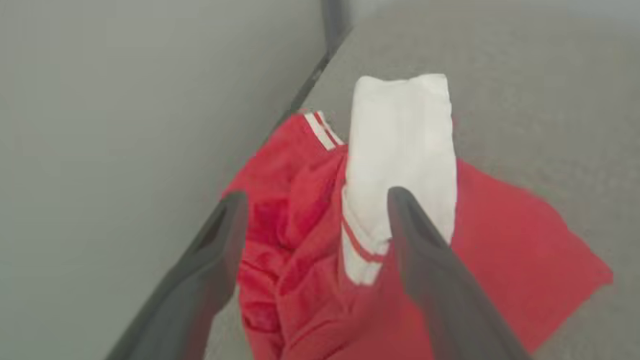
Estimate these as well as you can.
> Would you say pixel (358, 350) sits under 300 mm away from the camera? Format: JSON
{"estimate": true}
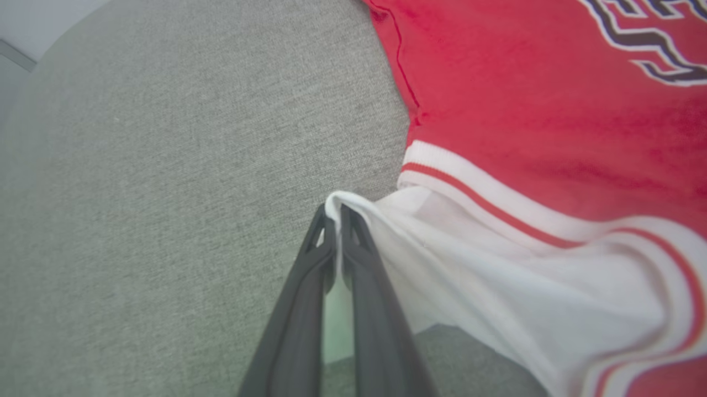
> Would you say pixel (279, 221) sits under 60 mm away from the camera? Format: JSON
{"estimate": false}
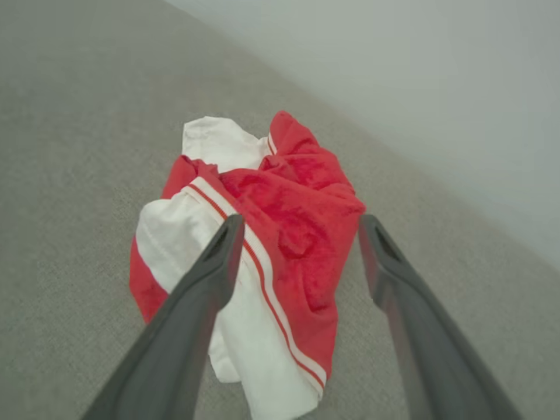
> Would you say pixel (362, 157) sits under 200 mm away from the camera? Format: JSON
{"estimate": false}
